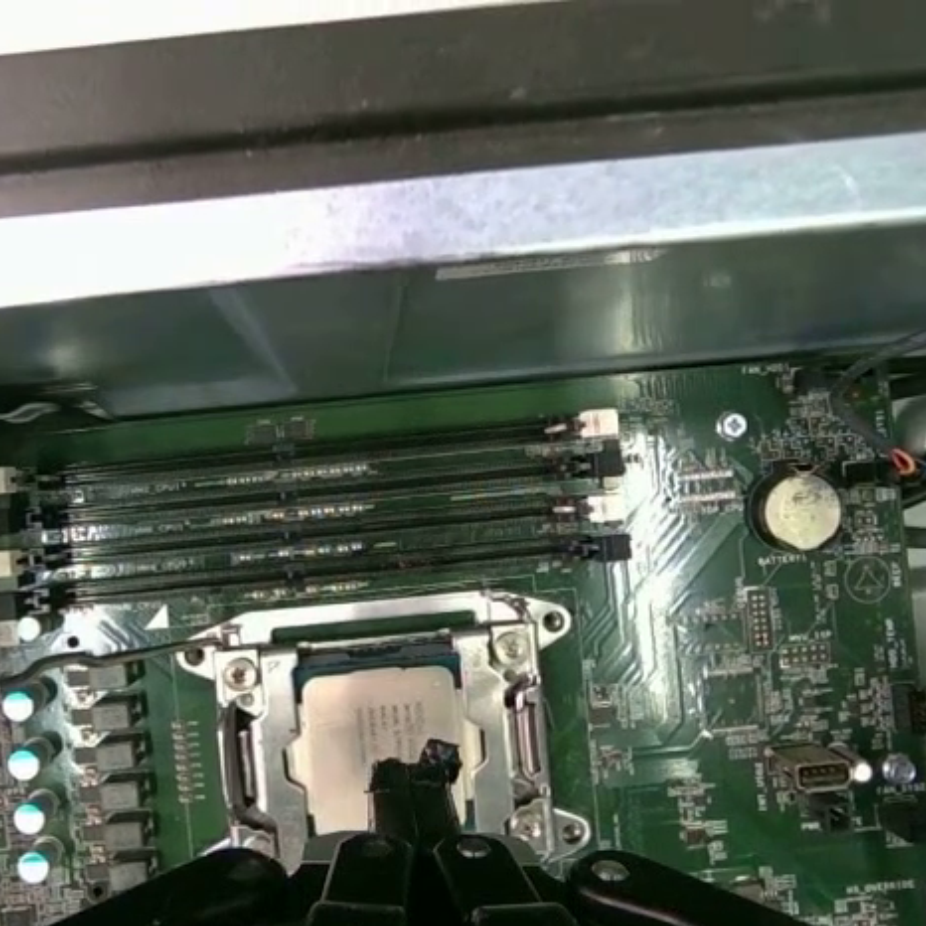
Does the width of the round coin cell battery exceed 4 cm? No
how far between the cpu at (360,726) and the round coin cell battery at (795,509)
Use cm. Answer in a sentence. The cpu and the round coin cell battery are 12.6 cm apart.
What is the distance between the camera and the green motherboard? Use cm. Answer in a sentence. In this image, the depth of the green motherboard is roughly 20.9 cm.
